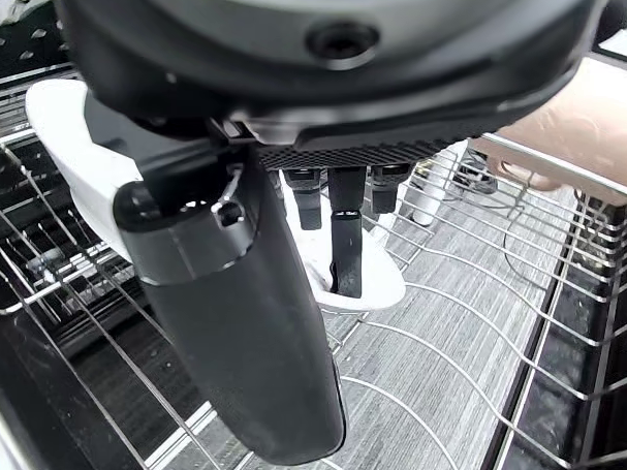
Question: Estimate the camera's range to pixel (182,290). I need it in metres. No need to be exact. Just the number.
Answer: 0.06

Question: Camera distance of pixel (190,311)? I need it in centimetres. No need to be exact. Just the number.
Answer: 6

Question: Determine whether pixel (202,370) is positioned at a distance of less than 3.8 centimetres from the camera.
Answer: nope

